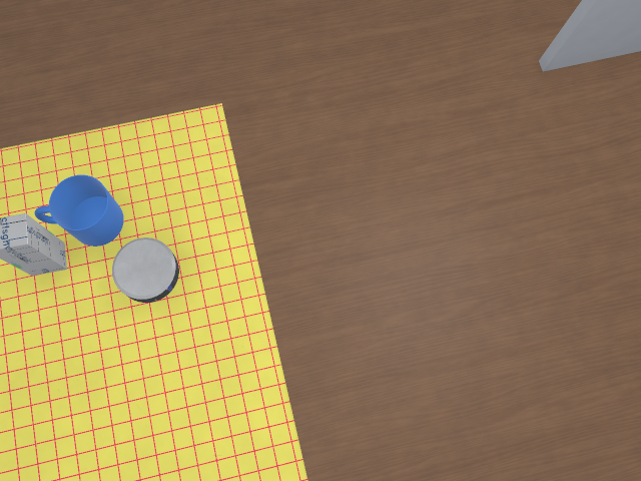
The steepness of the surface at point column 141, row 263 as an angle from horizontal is 0°.
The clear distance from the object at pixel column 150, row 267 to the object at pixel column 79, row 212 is 28 mm.
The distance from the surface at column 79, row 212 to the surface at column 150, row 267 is 145 mm.
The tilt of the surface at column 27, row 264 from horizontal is 90°.
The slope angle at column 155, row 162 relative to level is 0°.
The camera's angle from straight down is 16°.
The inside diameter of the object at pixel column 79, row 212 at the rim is 74 mm.
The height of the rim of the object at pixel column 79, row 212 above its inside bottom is 77 mm.
